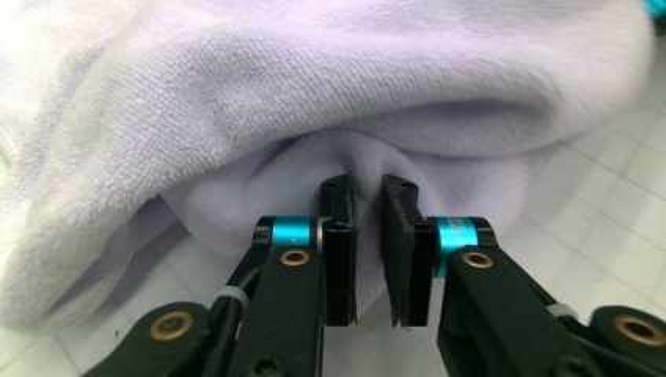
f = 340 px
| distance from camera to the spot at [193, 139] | 3.2 inches |
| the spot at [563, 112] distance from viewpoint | 3.6 inches |
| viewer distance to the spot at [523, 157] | 4.9 inches |
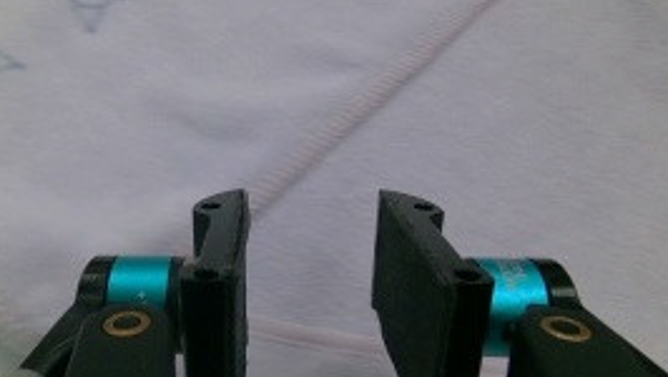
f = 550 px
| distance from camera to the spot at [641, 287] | 6.3 inches |
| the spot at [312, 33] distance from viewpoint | 7.8 inches |
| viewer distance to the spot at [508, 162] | 7.0 inches |
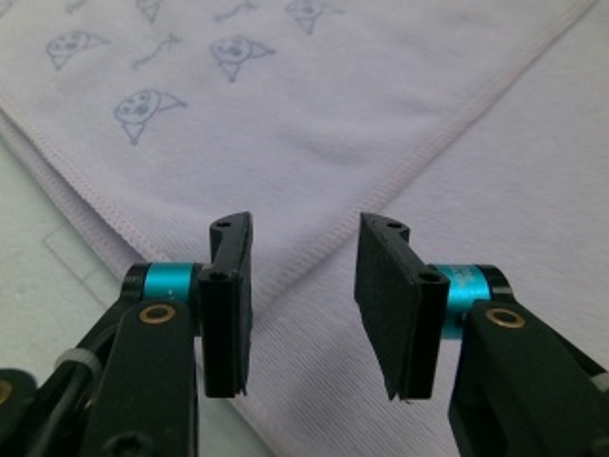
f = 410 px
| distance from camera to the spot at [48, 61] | 7.4 inches |
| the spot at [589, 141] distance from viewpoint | 7.6 inches |
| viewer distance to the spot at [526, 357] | 2.5 inches |
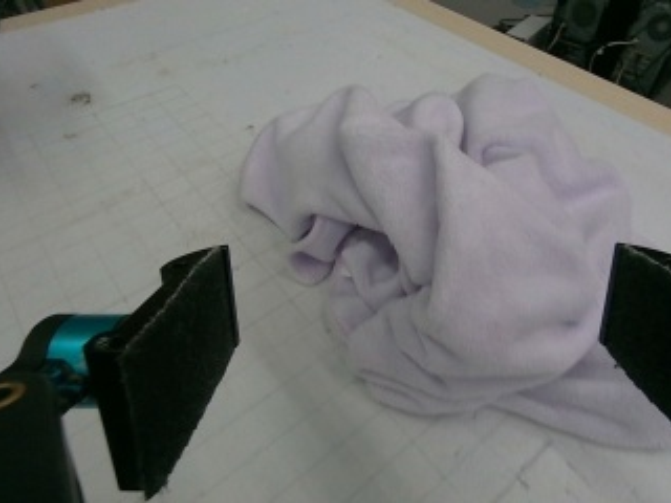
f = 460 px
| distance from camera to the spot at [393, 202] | 7.3 inches |
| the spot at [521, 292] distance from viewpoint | 6.5 inches |
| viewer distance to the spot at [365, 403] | 8.2 inches |
